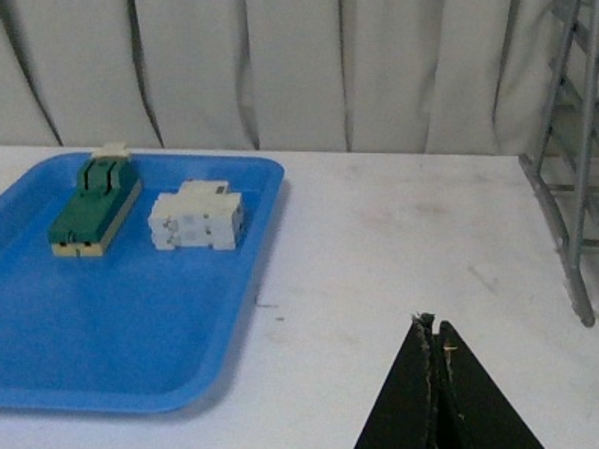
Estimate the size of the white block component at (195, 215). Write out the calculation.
Physical span ~ 8.1 cm
Edge pixels: (150, 215), (241, 215)
Span in pixels = 241 - 150 = 91 px
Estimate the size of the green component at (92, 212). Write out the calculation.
Physical span ~ 10.9 cm
Edge pixels: (70, 256), (120, 158)
Span in pixels = sqrt((120 - 70)**2 + (256 - 158)**2) = 110 px
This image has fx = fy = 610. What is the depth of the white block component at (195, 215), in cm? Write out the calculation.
Depth = focal length * physical span / span in pixels = 610 * 8.1 / 91 = 54.3 cm
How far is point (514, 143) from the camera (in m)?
0.721
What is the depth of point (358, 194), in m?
0.652
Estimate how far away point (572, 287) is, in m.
0.512
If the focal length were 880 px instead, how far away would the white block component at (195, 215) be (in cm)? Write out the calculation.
Depth = focal length * physical span / span in pixels = 880 * 8.1 / 91 = 78.3 cm
